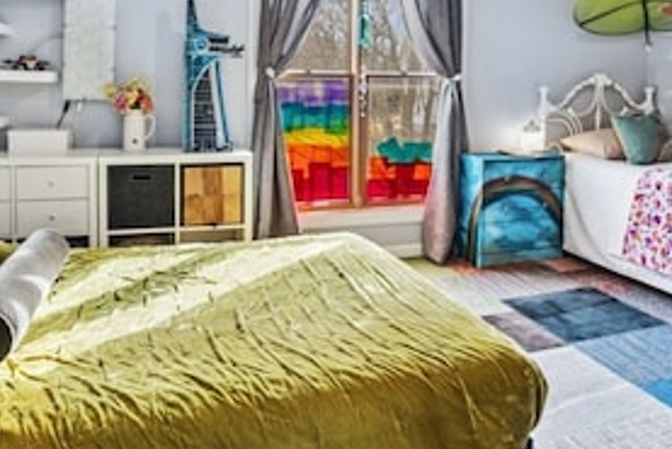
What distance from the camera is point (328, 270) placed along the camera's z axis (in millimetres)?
2557

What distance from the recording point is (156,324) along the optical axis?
2141 mm

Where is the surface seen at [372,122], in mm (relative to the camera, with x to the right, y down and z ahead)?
(273, -760, 4568)

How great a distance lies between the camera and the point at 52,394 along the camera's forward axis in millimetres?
1719

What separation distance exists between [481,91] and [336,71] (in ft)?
3.65

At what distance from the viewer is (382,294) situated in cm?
233

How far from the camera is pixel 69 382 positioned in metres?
1.78

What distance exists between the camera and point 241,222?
3.80 meters

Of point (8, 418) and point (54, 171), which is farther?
point (54, 171)

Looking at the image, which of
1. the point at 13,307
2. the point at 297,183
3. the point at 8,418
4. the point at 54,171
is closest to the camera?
the point at 8,418

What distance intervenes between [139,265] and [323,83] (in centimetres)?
216

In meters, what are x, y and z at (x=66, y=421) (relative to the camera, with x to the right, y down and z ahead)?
(-0.61, 0.42, 1.64)

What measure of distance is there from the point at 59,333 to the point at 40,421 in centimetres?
49

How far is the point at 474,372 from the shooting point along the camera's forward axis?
188 cm

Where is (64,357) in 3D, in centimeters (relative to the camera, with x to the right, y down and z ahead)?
(-72, 33, 191)

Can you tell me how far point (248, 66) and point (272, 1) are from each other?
0.45 m

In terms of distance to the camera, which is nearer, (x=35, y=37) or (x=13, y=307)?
(x=13, y=307)

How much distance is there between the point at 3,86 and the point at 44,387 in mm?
2644

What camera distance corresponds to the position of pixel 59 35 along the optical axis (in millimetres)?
3790

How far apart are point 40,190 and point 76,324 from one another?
5.20 feet

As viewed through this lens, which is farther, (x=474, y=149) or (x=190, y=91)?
(x=474, y=149)

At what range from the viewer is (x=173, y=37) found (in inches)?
156

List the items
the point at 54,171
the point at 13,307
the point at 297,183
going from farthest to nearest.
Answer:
the point at 297,183, the point at 54,171, the point at 13,307
